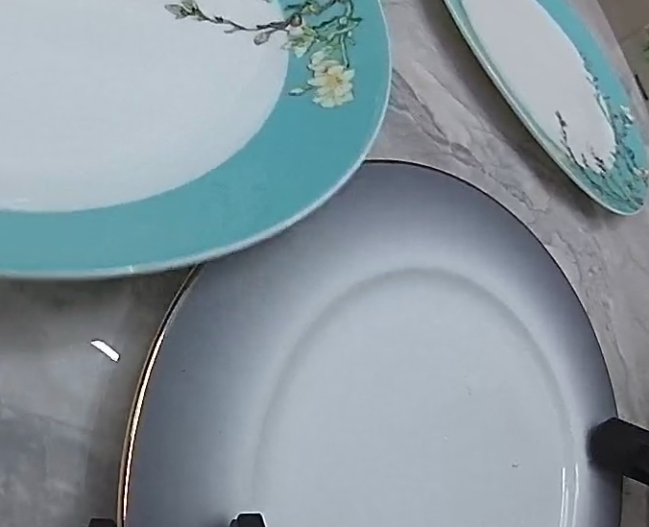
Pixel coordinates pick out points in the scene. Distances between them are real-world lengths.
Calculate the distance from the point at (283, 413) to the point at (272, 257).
Roughly 3.8 cm in a straight line.
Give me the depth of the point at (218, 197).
14.1 cm.
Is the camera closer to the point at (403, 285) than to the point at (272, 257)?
nope
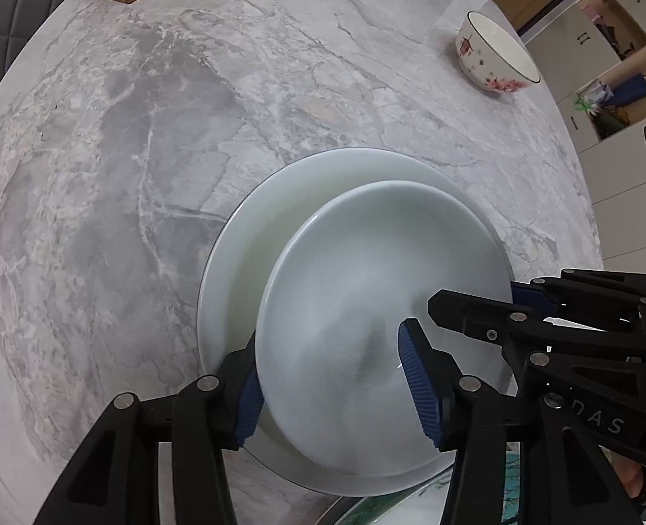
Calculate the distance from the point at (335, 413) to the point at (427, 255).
Roughly 7.7 cm in a straight line.
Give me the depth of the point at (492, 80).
23.8 cm.
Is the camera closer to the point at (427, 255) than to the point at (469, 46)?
yep
